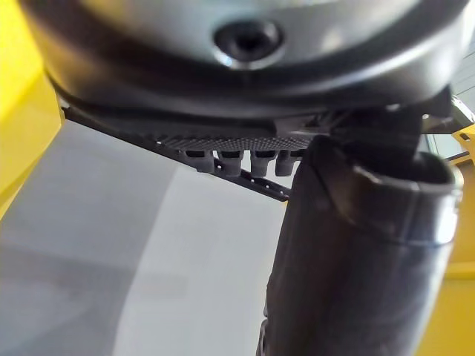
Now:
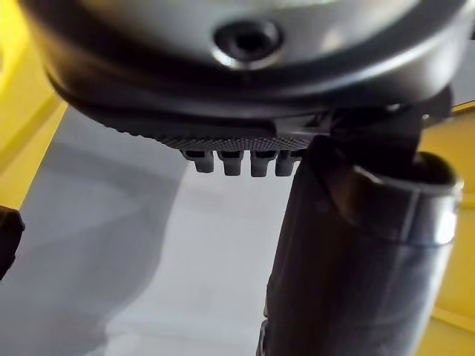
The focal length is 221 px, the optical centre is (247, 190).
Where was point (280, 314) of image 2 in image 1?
on the gripper
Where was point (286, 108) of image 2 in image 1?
on the gripper
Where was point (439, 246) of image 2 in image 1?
on the gripper
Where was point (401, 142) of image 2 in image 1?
on the gripper
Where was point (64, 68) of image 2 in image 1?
on the gripper
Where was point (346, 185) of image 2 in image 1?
on the gripper
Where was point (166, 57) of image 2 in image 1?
on the gripper
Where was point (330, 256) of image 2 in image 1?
on the gripper
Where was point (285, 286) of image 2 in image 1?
on the gripper
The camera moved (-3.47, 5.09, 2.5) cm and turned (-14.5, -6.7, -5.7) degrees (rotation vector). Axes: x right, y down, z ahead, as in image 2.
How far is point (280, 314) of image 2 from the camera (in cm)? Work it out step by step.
In image 1: it moves with the camera, so can't triangulate
Estimated depth ≈ 6.9 cm
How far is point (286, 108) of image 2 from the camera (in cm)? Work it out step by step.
In image 1: it moves with the camera, so can't triangulate
Estimated depth ≈ 5.1 cm
